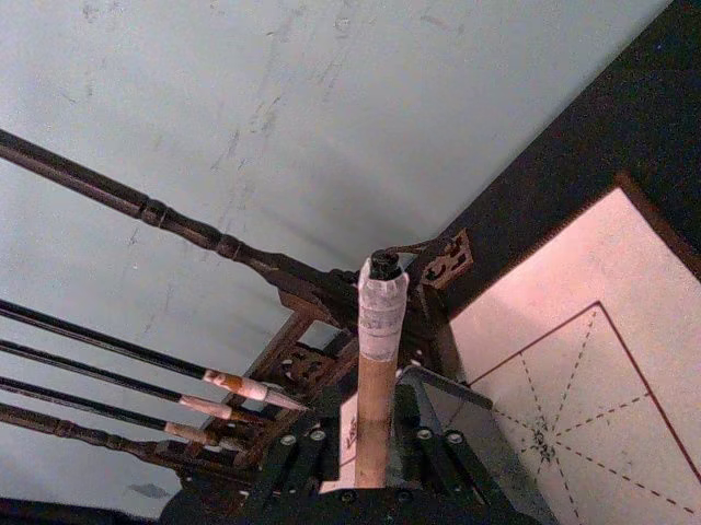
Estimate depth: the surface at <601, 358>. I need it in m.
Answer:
Looks like 0.198 m.
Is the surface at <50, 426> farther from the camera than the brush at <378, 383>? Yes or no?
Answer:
Yes.
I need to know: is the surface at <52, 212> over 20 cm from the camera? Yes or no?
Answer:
Yes.
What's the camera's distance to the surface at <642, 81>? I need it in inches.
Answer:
That's 9.6 in.
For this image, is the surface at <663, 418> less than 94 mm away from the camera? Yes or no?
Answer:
No.
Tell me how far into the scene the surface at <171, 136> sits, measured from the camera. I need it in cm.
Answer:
About 30.9 cm from the camera.
